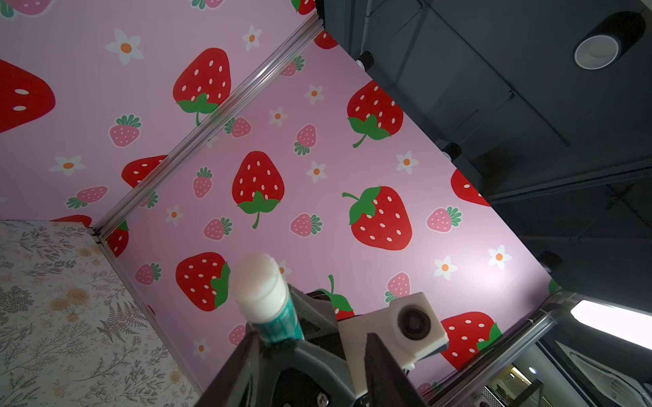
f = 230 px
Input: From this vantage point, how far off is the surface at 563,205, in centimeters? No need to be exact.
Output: The camera is 225 cm from the surface at 563,205.
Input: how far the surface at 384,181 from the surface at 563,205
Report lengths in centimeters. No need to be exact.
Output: My estimate is 276 cm.
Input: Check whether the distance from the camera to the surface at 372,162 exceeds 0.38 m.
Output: yes
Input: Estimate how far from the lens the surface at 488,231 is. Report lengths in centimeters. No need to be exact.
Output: Roughly 62 cm.
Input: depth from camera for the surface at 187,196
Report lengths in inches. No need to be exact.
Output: Somewhere near 28 in.
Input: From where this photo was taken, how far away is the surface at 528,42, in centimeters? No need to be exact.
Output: The depth is 184 cm.
